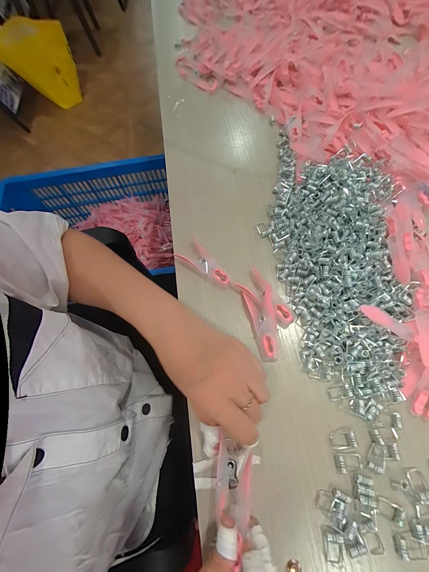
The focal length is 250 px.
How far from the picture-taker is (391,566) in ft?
0.667

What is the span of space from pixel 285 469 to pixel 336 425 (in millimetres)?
65

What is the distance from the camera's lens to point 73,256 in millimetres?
292

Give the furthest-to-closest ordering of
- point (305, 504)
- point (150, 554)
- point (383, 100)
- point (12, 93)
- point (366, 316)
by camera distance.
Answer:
point (12, 93), point (383, 100), point (150, 554), point (366, 316), point (305, 504)

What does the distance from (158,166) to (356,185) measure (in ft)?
2.420

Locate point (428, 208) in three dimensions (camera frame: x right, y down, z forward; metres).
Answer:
(0.281, -0.101, 0.333)

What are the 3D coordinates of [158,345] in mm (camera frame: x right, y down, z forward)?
(-54, 57, 243)

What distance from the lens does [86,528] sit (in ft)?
0.660

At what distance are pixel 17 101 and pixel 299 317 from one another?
5.792 ft

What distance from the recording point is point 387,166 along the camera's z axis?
0.357 meters

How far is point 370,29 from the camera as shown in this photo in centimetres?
52.5

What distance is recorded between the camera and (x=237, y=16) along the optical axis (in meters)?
0.581

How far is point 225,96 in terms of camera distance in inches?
19.09

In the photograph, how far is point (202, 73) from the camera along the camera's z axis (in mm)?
491

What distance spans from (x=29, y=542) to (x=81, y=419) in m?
0.080

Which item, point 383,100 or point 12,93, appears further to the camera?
point 12,93

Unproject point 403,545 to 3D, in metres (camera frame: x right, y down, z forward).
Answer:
(0.155, 0.213, 0.205)

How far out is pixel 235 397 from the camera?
20.8 cm

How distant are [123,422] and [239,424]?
13.9cm

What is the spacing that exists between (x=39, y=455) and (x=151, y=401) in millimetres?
170

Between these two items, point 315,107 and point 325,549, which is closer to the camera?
point 325,549

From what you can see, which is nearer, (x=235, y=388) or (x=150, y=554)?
(x=235, y=388)

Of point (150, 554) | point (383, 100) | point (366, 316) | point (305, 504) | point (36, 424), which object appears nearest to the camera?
point (36, 424)
